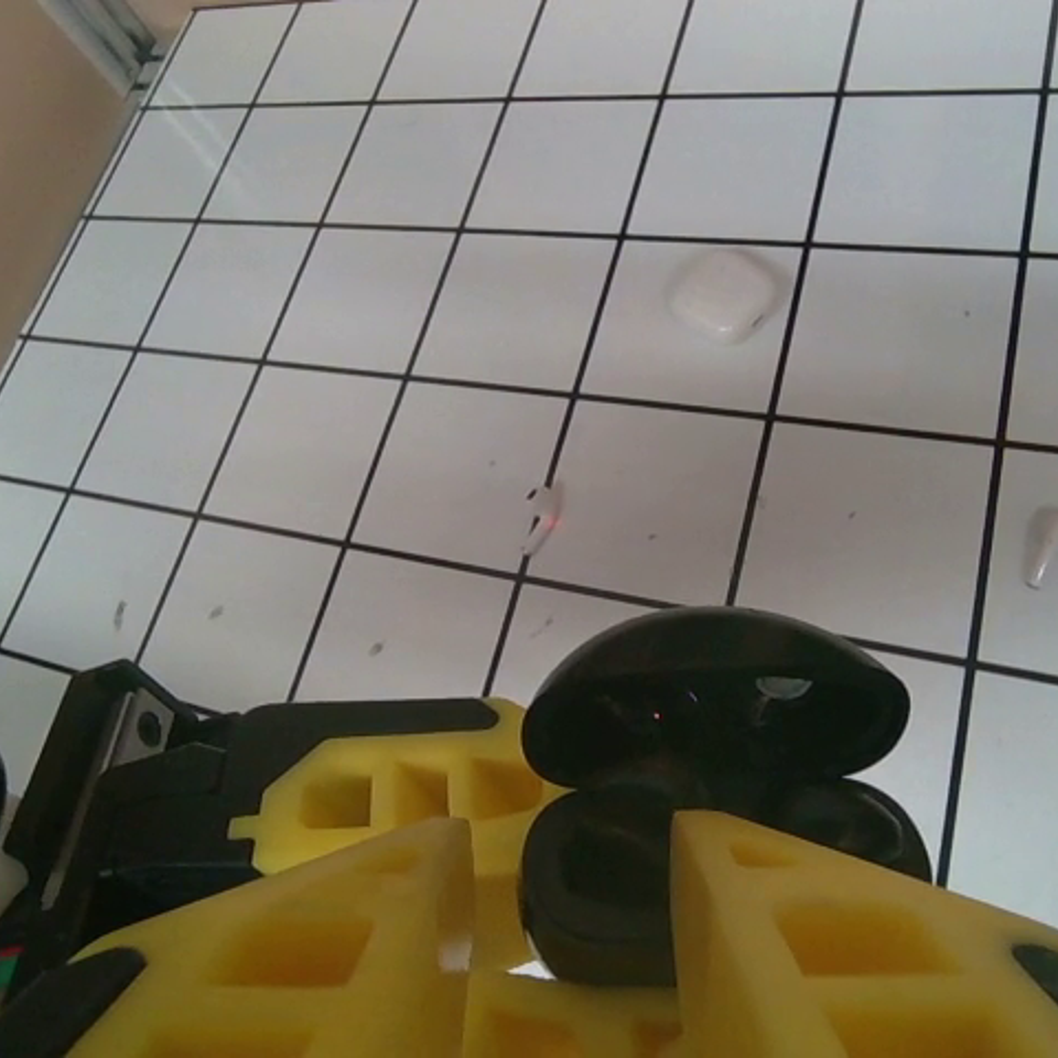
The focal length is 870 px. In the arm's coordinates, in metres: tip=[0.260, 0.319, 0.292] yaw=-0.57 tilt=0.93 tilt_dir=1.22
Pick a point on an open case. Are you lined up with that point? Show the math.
Open case: at (713, 702)
Spot straight below the gripper: (593, 865)
Offset right in the picture ≈ 0.015 m
Offset up in the picture ≈ 0.019 m
Picture right, in the arm's axes = (cos(yaw), sin(yaw)) = (cos(-0.57), sin(-0.57)) = (0.842, -0.540)
Picture up, in the arm's axes = (-sin(yaw), cos(yaw)) = (0.540, 0.842)
Move = offset right × picture right + offset up × picture up = 0.015 × (0.842, -0.540) + 0.019 × (0.540, 0.842) = (0.023, 0.008) m
Target = tip + move = (0.260, 0.319) + (0.023, 0.008) = (0.283, 0.327) m
Distance to move = √(0.023² + 0.008²) = 0.024 m
Lined up (within 0.02 m)? 0.024 ≥ 0.02, so no
